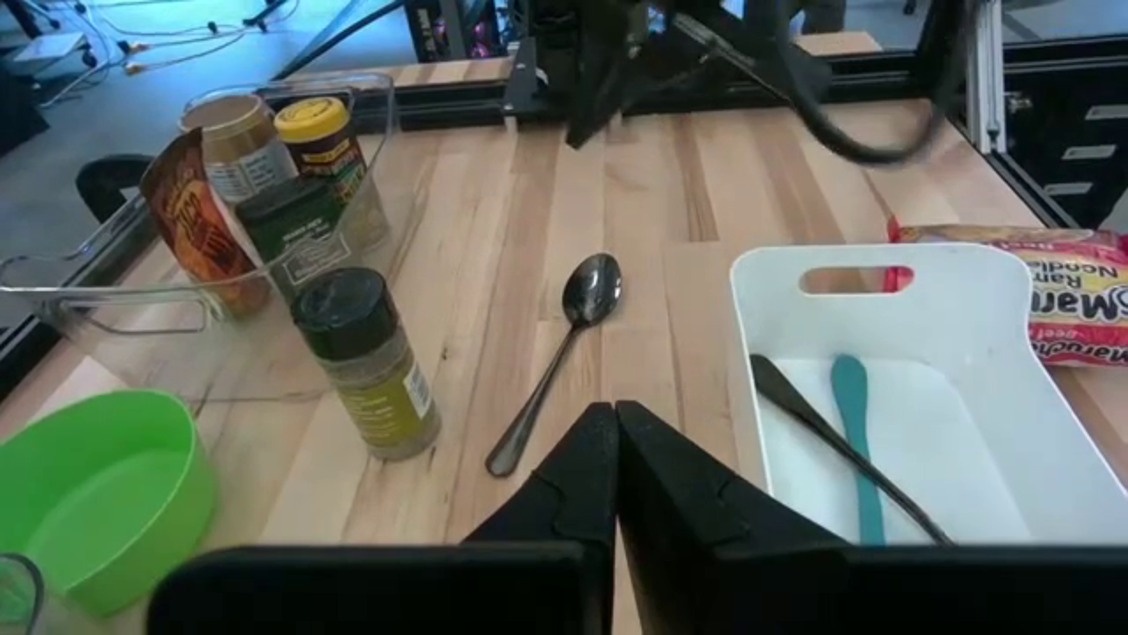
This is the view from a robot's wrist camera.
Query: Determine the physical width of the jar near <342, 309>. Give it in inches.
Result: 1.6 inches.
Query: Not the pixel distance, the real one: how far is the dark metal spoon near <593, 288> from the jar near <342, 309>? Give it in inches.
Result: 6.7 inches.
